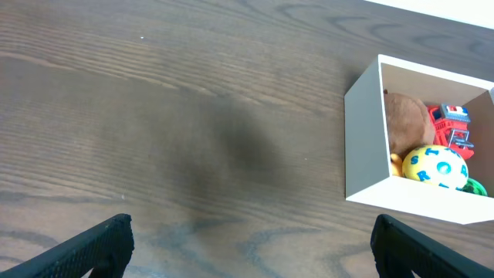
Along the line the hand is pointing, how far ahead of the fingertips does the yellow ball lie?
17.2cm
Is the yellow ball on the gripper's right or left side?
Right
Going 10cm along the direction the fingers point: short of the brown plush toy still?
Yes
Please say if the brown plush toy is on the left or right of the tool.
Right
